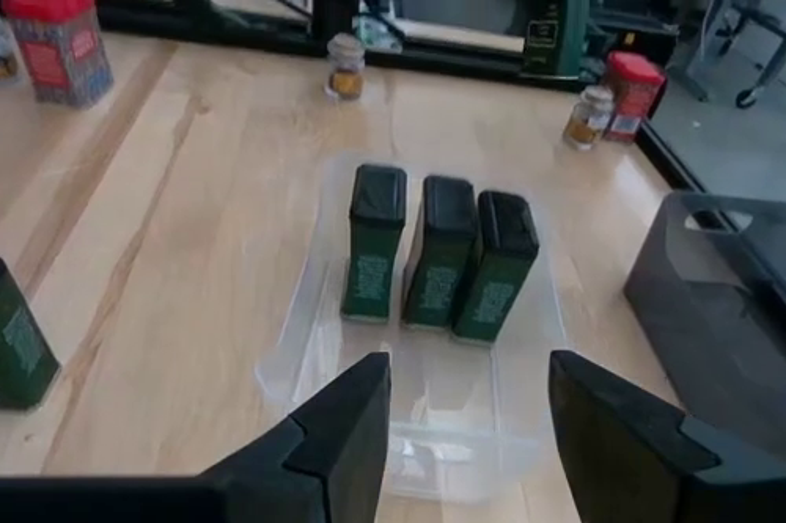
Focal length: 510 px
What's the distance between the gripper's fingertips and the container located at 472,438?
roughly 19.4 centimetres
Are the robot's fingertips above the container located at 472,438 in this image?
yes
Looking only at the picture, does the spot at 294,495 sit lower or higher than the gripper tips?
lower
